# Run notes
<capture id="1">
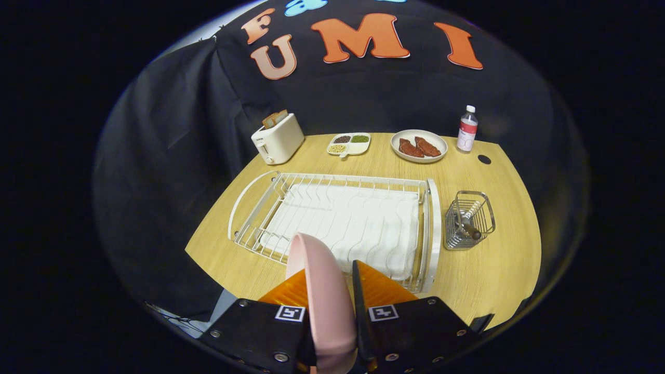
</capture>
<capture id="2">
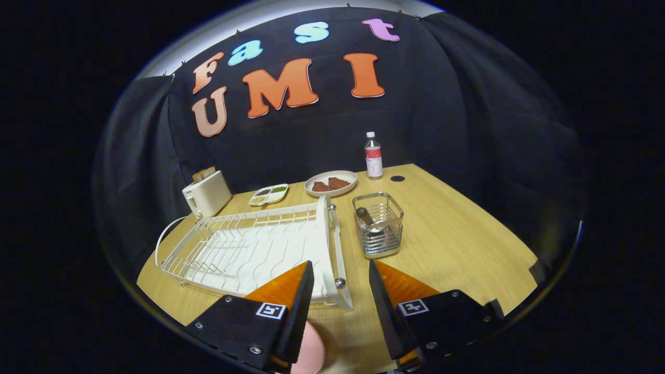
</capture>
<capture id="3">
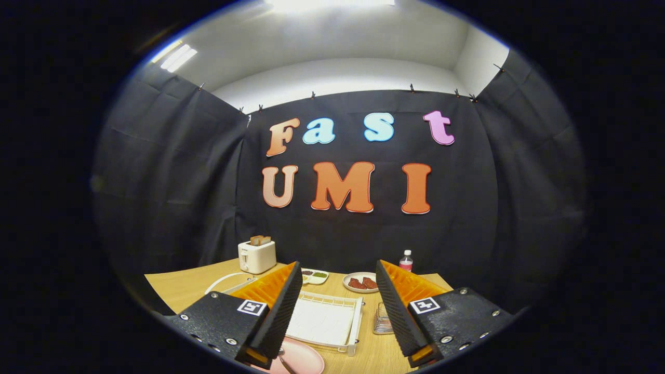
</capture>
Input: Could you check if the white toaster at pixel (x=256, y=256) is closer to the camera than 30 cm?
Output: nope
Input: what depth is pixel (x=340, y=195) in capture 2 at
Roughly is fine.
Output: approx. 53 cm
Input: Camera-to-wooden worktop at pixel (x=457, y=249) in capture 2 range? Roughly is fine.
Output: approx. 25 cm
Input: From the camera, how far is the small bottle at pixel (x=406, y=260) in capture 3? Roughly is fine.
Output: approx. 62 cm
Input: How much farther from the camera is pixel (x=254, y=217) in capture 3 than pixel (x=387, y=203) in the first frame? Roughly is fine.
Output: 62 cm
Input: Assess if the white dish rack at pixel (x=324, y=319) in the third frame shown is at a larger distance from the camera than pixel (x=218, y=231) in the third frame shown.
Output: nope
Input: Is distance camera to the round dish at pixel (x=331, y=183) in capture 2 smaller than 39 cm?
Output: nope
